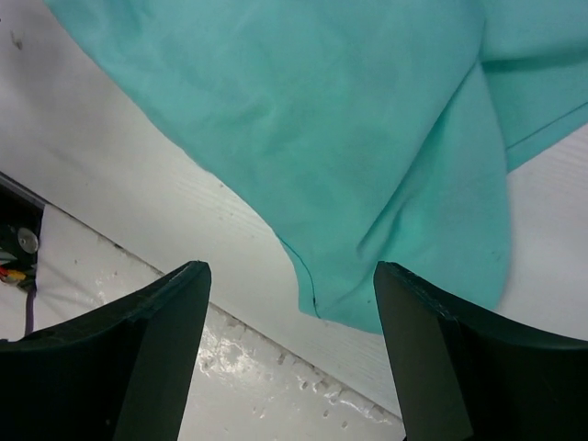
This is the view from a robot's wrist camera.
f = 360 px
The 3D distance between pixel column 518, row 196 and the t-shirt at column 322, row 119 comes to 13.1 cm.
From the viewpoint of this photo, the t-shirt at column 322, row 119 is 21.7 cm away.
The Euclidean distance from pixel column 38, row 208 to pixel column 551, row 48 measures 45.5 cm.
The depth of pixel column 429, row 113 is 18.7 cm.
From pixel column 133, row 152 to pixel column 429, row 113 it is 25.1 cm.
